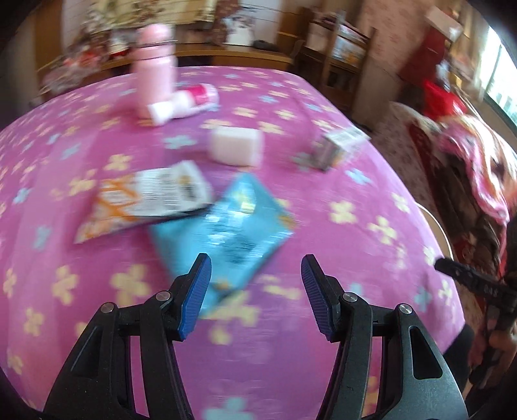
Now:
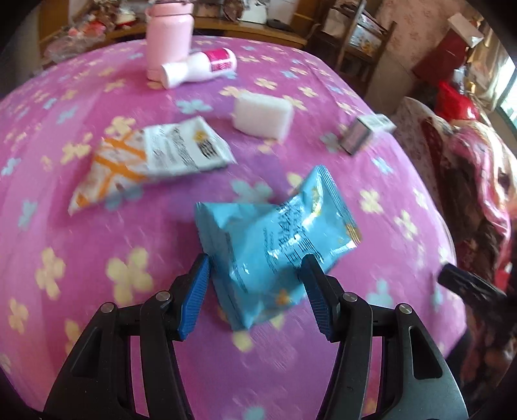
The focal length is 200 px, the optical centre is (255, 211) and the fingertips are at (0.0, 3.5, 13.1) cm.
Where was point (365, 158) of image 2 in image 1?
[339, 171]
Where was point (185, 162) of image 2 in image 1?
[173, 206]
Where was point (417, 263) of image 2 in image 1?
[397, 266]
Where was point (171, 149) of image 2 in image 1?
[161, 192]
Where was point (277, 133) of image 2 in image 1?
[248, 161]
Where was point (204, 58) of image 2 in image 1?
[186, 96]
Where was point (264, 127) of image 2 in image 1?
[237, 157]
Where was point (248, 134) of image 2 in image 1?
[225, 164]
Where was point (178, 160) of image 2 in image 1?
[166, 203]
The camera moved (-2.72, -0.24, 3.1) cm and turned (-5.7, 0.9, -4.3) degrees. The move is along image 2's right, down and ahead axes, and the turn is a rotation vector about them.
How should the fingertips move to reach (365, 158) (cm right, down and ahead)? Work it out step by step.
Same point in image 1: (339, 171)
Lens distortion: too large to triangulate
Depth ≈ 24.7 cm
Right of the camera ≈ 15.8 cm
Down from the camera ≈ -7.6 cm
Offset = (right, down, depth) - fingertips = (15.8, -7.6, 24.7) - (0.0, 3.5, 13.1) = (15.8, -11.1, 11.6) cm
Between the fingers? no
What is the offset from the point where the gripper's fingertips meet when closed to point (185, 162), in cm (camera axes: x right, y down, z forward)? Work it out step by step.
Same point in image 1: (173, 206)
Lens distortion: too large to triangulate
Depth ≈ 13.9 cm
Right of the camera ≈ -5.2 cm
Down from the camera ≈ -3.6 cm
Offset = (right, down, depth) - fingertips = (-5.2, -3.6, 13.9) - (0.0, 3.5, 13.1) = (-5.2, -7.1, 0.8) cm
Between the fingers? no
